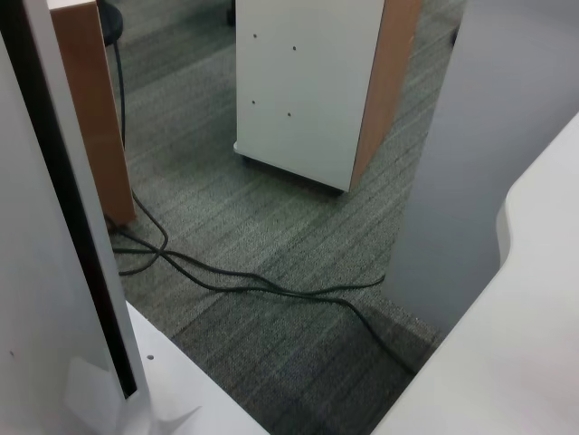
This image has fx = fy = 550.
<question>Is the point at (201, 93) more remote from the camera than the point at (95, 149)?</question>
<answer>yes</answer>
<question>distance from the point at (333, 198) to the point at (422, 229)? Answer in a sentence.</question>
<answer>The estimated distance from the point at (422, 229) to the point at (333, 198) is 44.8 cm.</answer>
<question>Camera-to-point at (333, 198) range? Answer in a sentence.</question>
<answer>The camera is separated from the point at (333, 198) by 147.3 cm.</answer>
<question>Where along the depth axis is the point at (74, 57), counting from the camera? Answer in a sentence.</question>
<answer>The point at (74, 57) lies at roughly 99.5 cm from the camera.</answer>
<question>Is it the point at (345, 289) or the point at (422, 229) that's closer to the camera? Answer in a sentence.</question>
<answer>Of the point at (345, 289) and the point at (422, 229), the one in front from the camera's view is the point at (422, 229).</answer>
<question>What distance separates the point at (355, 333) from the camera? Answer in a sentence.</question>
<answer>In this image, the depth of the point at (355, 333) is roughly 117.9 cm.</answer>
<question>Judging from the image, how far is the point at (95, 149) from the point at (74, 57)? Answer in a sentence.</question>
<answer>As the crow flies, the point at (95, 149) to the point at (74, 57) is 21.3 cm.</answer>
